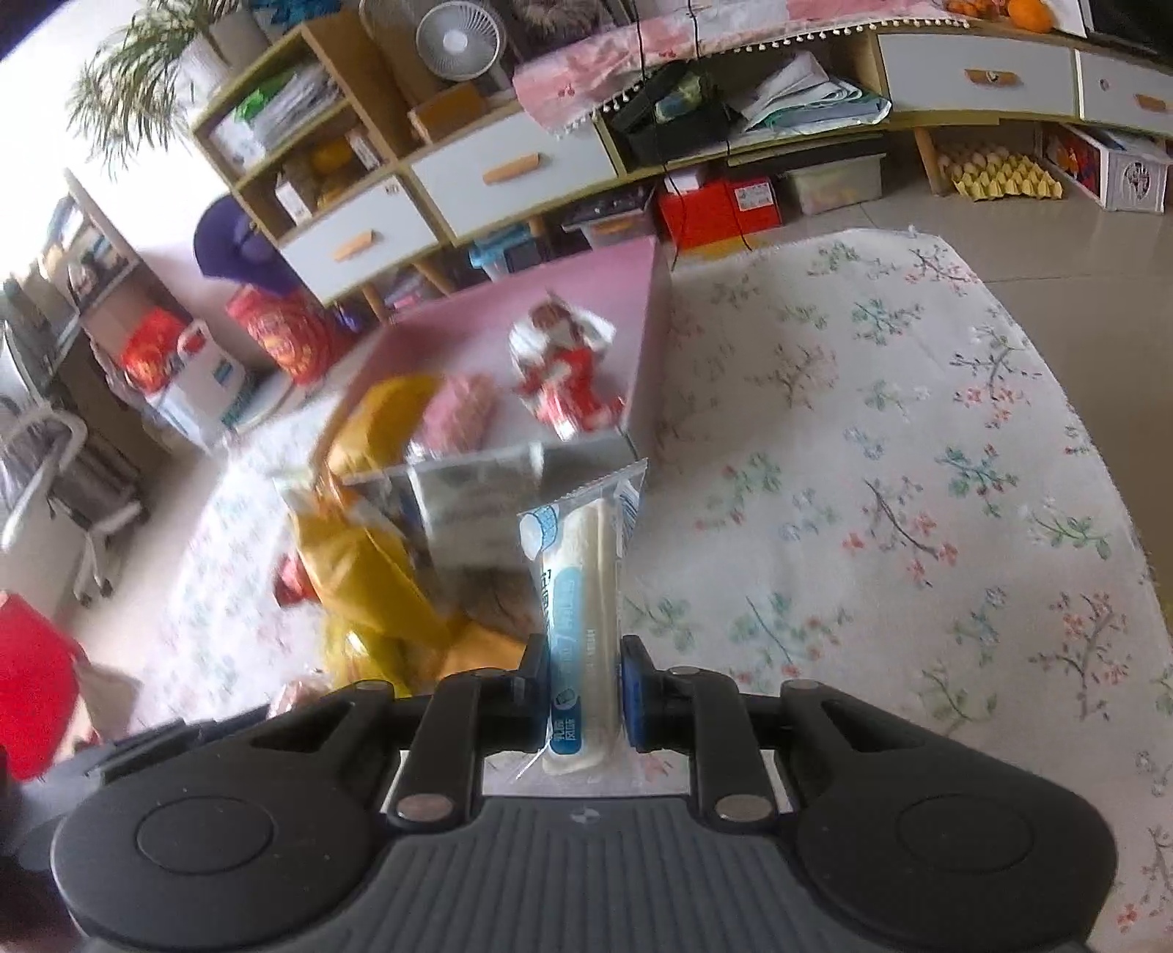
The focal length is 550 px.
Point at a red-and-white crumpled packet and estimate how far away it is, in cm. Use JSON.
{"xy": [565, 366], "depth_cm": 30.6}
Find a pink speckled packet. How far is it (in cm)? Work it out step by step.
Position in the image: (459, 410)
Edges: (428, 406), (488, 434)
Size in the image = sqrt((488 - 428)^2 + (434 - 406)^2) = 66 px
Physical size: about 4.5 cm
Distance = focal length * physical size / size in the image = 550 * 4.5 / 66 = 37.5 cm
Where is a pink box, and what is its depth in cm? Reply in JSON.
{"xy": [657, 344], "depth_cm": 31.1}
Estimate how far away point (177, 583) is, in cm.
47.3
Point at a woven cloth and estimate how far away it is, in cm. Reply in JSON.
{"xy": [880, 476], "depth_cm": 23.2}
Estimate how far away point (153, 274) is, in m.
1.29
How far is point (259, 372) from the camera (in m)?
1.60
